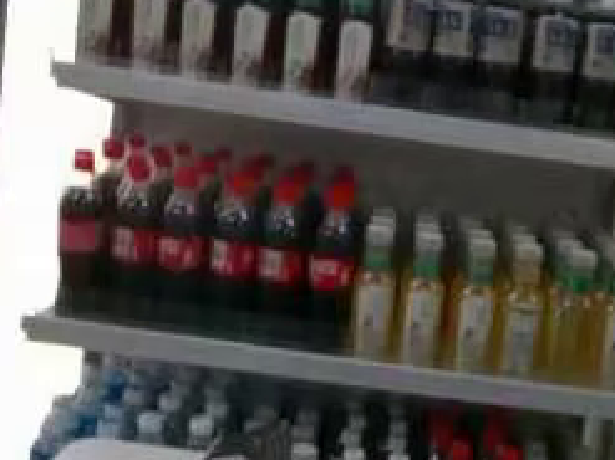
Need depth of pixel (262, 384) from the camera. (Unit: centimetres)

Approx. 140.5 centimetres.

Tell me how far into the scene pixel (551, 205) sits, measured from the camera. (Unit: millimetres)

Approx. 1438 millimetres.

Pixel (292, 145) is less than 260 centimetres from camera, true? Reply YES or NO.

YES.

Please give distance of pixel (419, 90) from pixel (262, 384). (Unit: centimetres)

Approx. 56.3 centimetres.

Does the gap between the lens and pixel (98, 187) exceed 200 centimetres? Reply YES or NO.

NO.

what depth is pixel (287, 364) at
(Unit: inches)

Approx. 46.4 inches.

